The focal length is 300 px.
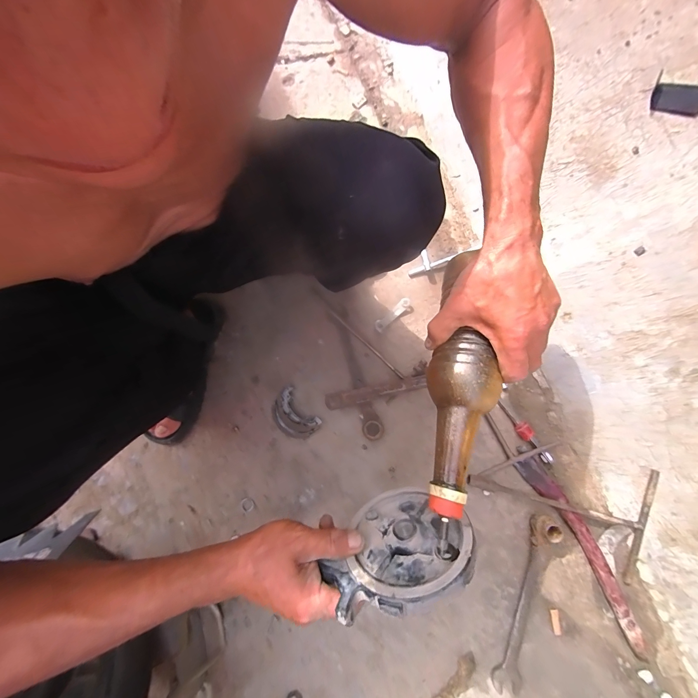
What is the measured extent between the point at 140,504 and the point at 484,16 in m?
0.830

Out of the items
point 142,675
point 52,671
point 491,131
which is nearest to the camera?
point 52,671

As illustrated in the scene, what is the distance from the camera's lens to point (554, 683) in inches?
19.33

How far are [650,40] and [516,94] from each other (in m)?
0.781

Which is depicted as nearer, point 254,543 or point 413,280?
point 254,543

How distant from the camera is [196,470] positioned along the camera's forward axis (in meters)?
0.577

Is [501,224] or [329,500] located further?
[329,500]

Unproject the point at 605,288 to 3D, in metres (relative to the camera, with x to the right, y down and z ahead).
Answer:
(0.502, -0.118, 0.594)

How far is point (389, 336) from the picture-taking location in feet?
2.088

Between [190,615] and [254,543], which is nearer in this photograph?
[254,543]

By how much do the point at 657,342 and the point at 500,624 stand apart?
565 millimetres

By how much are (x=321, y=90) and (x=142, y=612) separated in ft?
3.502

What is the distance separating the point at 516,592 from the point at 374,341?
0.505m

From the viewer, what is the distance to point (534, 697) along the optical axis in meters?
0.486

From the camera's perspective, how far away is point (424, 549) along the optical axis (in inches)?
11.13

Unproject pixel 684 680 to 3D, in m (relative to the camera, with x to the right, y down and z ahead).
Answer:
(0.533, 0.526, 0.482)

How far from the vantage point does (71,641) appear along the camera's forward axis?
0.691 feet

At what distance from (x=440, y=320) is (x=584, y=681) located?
66.2cm

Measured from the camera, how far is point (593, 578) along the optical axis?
20.73 inches

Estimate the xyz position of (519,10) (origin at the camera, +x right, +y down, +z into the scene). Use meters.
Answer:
(0.146, -0.289, 0.259)

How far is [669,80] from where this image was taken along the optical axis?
24.49 inches

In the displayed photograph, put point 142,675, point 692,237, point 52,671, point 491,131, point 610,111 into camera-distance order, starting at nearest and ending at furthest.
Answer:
point 52,671 → point 491,131 → point 142,675 → point 692,237 → point 610,111

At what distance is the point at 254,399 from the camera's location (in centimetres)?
60.6
